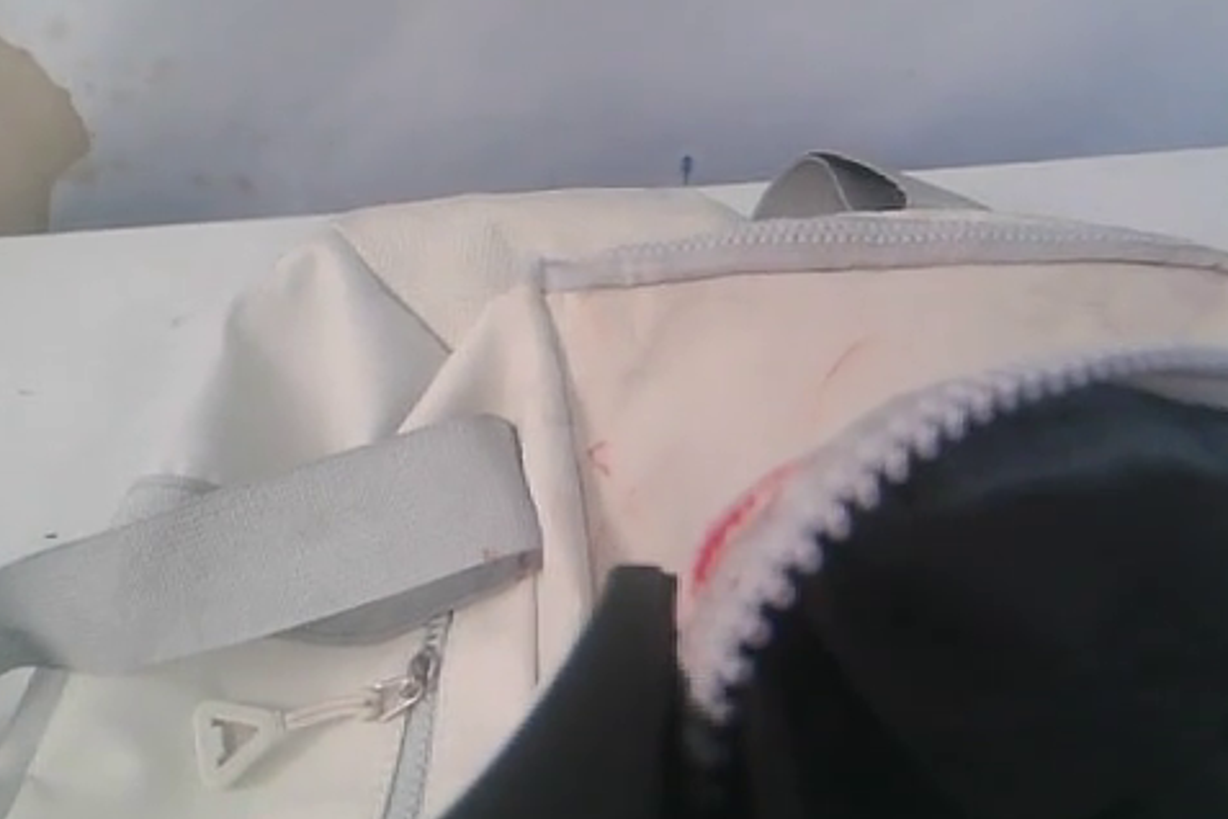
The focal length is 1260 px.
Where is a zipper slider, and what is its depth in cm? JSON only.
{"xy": [235, 735], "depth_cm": 36.3}
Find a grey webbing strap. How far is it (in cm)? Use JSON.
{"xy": [418, 516], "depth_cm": 34.3}
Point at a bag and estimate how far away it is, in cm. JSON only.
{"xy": [474, 405], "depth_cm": 36.9}
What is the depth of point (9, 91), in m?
0.487
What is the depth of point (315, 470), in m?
0.346
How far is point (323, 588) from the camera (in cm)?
33.7
